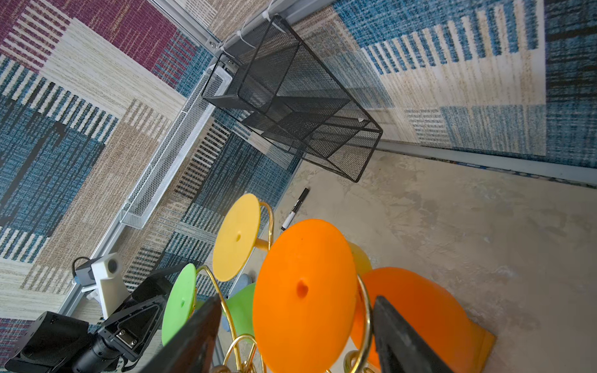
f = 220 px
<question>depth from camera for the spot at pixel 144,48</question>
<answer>About 55.4 cm.</answer>
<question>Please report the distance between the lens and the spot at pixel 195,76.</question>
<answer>About 63.0 cm.</answer>
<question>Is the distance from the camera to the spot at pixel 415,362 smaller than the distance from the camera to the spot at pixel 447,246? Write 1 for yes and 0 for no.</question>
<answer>1</answer>
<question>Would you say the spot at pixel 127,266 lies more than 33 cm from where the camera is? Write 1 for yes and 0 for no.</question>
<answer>1</answer>
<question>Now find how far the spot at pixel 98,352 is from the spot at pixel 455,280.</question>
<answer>About 56.2 cm.</answer>
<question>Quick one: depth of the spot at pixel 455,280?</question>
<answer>About 35.4 cm.</answer>
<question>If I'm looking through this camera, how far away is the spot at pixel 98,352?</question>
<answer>About 32.8 cm.</answer>
